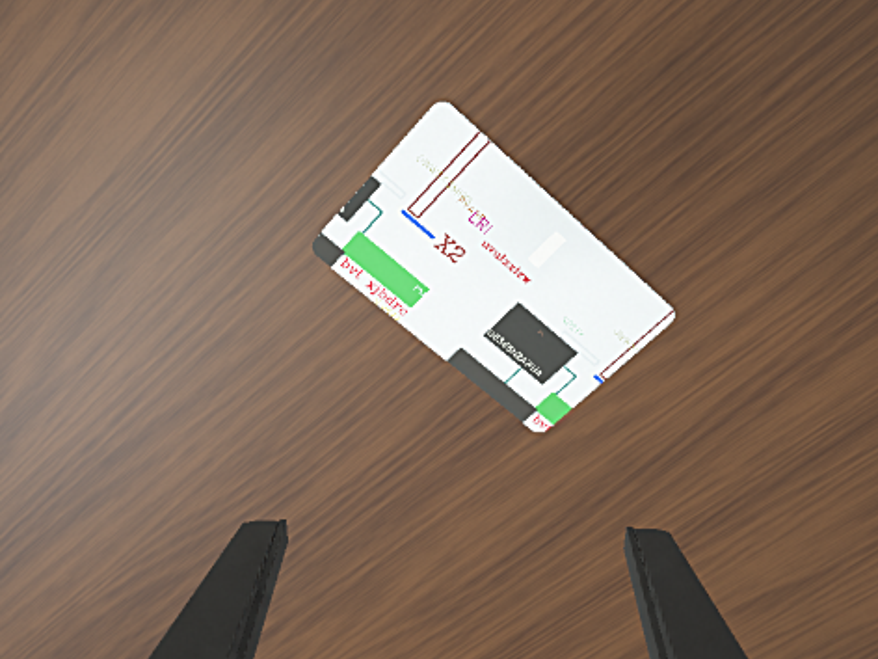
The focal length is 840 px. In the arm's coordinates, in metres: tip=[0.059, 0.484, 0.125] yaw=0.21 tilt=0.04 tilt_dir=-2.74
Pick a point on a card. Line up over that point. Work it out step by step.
Card: pixel (492, 270)
Spot straight below the gripper: (473, 325)
Error right in the image ≈ 0.004 m
Error up in the image ≈ 0.015 m
Image right, in the arm's axes = (cos(yaw), sin(yaw)) = (cos(0.21), sin(0.21)) = (0.978, 0.208)
Image up, in the arm's axes = (-sin(yaw), cos(yaw)) = (-0.208, 0.978)
Move = error right * image right + error up * image up = 0.004 * (0.978, 0.208) + 0.015 * (-0.208, 0.978) = (0.001, 0.016) m
New position = tip + move = (0.059, 0.484) + (0.001, 0.016) = (0.060, 0.500) m
Distance to move = sqrt(0.001^2 + 0.016^2) = 0.016 m
Already lined up (within 0.02 m)? 0.016 < 0.02, so yes
